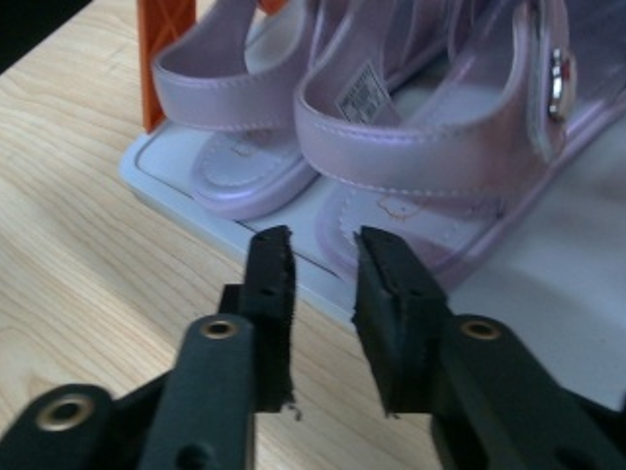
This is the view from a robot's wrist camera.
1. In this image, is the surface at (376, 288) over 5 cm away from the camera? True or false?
true
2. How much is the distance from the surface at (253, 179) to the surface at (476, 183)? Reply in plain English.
~8.2 cm
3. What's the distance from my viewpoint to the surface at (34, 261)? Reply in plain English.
Its depth is about 21.3 cm.
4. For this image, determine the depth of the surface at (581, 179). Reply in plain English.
Close to 13.7 cm.
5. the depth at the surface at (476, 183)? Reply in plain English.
I'd say 10.3 cm.
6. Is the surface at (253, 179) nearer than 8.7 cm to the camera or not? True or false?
false
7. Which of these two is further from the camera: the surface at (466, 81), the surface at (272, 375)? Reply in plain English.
The surface at (466, 81) is the more distant one.
